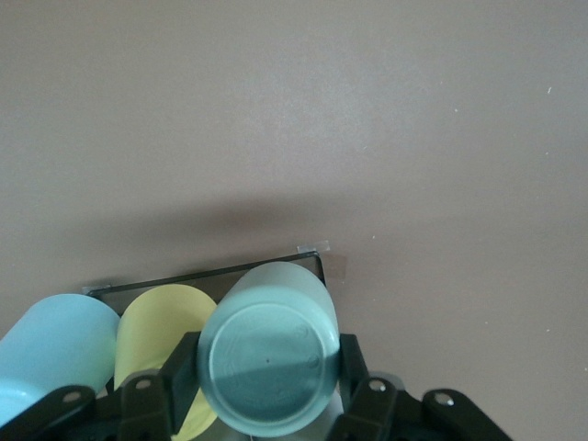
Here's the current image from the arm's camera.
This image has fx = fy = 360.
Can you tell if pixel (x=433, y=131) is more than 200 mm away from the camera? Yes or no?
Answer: Yes.
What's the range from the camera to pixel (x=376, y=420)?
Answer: About 95 mm.
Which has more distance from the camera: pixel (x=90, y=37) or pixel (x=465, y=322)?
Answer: Pixel (x=465, y=322).
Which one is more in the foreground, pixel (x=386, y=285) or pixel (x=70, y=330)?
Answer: Pixel (x=70, y=330).
